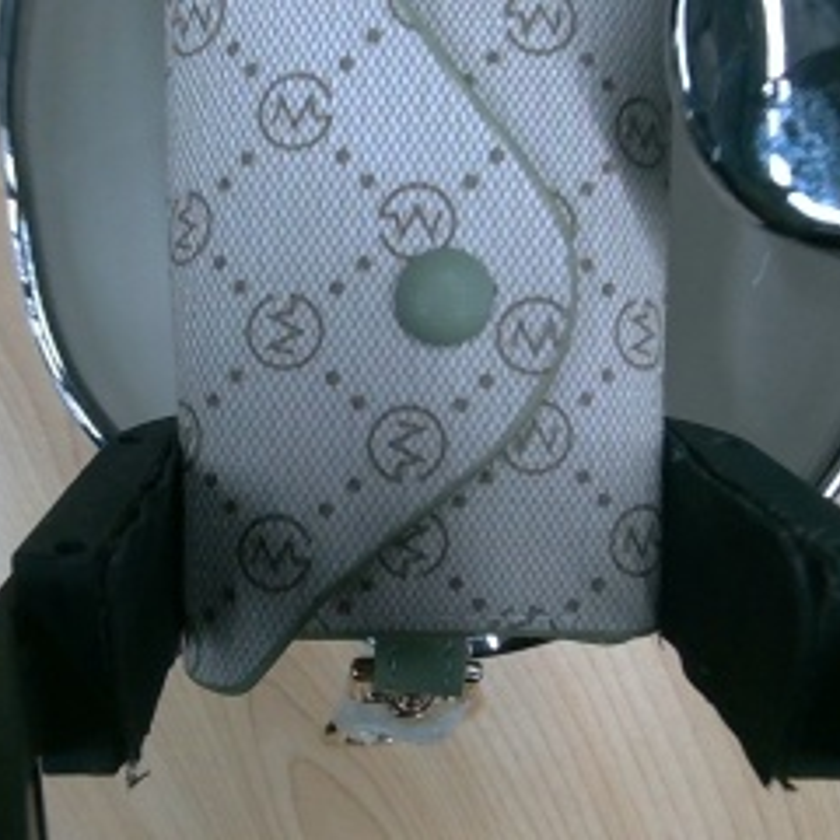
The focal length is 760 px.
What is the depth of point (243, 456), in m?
0.084
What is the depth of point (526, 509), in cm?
8.4
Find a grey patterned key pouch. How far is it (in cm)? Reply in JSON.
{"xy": [418, 141], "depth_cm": 7.9}
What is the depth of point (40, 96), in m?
0.109
